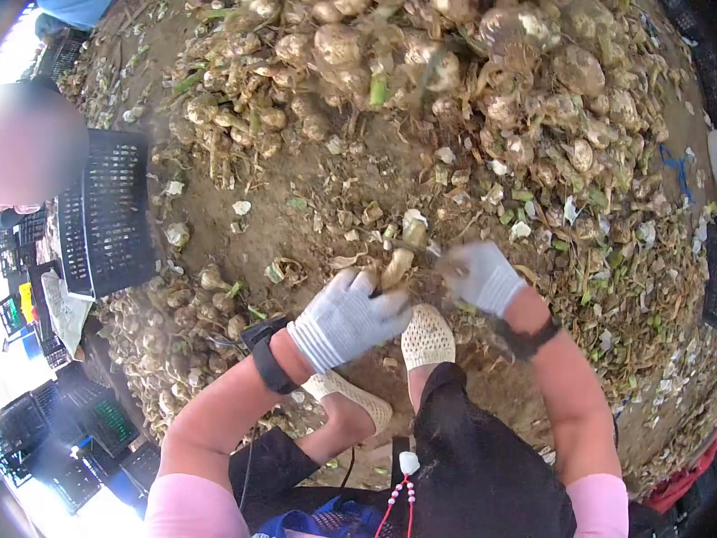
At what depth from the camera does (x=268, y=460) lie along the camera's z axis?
39.8 centimetres

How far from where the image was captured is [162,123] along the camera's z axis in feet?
1.730

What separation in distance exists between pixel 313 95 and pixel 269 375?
0.451m

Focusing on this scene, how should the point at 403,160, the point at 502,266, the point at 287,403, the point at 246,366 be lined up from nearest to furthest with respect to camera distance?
the point at 246,366, the point at 502,266, the point at 403,160, the point at 287,403

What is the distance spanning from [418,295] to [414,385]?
0.159 meters

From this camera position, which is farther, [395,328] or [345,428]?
[345,428]

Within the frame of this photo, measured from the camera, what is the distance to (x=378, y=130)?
423 millimetres

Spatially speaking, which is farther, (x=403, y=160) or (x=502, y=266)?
(x=403, y=160)

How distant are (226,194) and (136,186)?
1.088 ft

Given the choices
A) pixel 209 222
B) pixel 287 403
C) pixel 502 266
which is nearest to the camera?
pixel 502 266

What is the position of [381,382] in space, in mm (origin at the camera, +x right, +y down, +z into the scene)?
(47, 231, 523)

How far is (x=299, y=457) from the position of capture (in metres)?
0.408

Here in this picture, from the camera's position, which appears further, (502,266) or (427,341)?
(427,341)

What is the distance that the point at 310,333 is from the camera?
10.99 inches

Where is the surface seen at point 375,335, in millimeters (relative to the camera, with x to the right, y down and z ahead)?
(18, 68, 276)

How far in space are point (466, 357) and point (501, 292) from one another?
22.0cm

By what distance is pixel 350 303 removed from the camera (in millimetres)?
274

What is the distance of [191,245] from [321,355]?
1.659 feet

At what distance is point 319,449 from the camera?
16.62 inches

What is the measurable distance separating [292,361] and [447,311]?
0.287 metres

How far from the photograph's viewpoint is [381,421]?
19.36 inches

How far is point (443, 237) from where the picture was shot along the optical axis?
1.431 ft

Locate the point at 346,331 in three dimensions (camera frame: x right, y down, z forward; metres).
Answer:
(-0.012, 0.063, 0.273)
